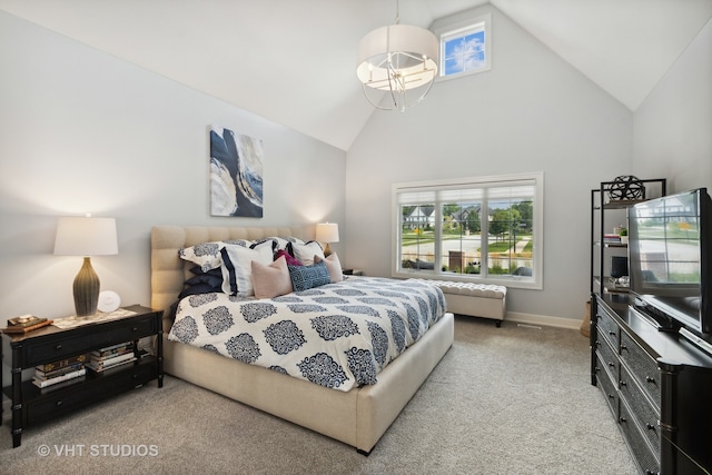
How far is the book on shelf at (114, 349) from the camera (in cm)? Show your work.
Endpoints: (89, 355), (132, 344)
Physical size ≈ 32.7 cm
Apparent size = sqrt((132 - 89)^2 + (355 - 344)^2) = 44 px
Focal length ≈ 330 px
Depth = focal length * physical size / apparent size = 330 * 32.7 / 44 = 245.3 cm
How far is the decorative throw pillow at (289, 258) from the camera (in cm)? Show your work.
Endpoints: (274, 254), (302, 264)
Physical size ≈ 29.3 cm
Apparent size = sqrt((302 - 274)^2 + (264 - 254)^2) = 30 px
Depth = focal length * physical size / apparent size = 330 * 29.3 / 30 = 322.3 cm
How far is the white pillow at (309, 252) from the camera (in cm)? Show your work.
Endpoints: (292, 253), (323, 253)
Physical size ≈ 33.7 cm
Apparent size = 323 - 292 = 31 px
Depth = focal length * physical size / apparent size = 330 * 33.7 / 31 = 358.7 cm
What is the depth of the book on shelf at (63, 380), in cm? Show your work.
Endpoints: (34, 384), (85, 375)
Physical size ≈ 33.6 cm
Apparent size = sqrt((85 - 34)^2 + (384 - 375)^2) = 52 px
Depth = focal length * physical size / apparent size = 330 * 33.6 / 52 = 213.2 cm
